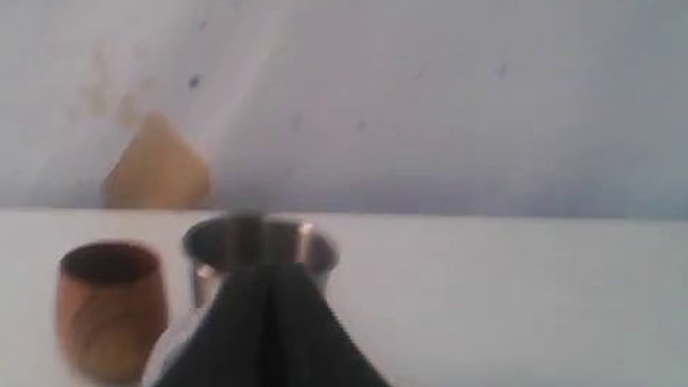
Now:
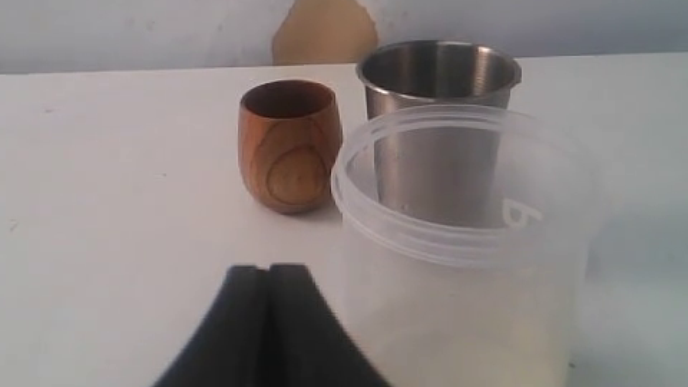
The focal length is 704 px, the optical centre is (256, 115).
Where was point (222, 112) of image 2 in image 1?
[45, 260]
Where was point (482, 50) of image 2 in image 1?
[304, 230]
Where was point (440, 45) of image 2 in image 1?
[265, 221]
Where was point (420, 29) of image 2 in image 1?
[251, 179]
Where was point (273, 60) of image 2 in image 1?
[103, 203]
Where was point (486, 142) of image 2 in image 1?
hidden
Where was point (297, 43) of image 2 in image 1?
[129, 188]
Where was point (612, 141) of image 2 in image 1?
[420, 304]
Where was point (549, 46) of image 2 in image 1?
[367, 201]
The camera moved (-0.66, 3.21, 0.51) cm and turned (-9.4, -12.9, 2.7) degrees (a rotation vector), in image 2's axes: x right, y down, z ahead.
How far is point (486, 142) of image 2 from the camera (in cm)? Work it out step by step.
In image 1: hidden, so can't triangulate
Estimated depth ~ 31.4 cm
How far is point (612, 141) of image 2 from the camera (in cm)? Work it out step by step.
In image 1: (420, 304)
Lens distortion: small
Corrected for the turn = (420, 304) rotated by (9.4, 12.9, -2.7) degrees = (598, 182)
Parallax in y = 182 - 141 = 41 px
Pixels from centre = 182 - 115 = 67 px
Depth = (focal length * move down - pixels from centre * move ahead) / parallax = (704 * 3.21 - 67 * 0.51) / 41 = (2259.84 - 34.17) / 41 = 2225.67 / 41 = 54.3 cm
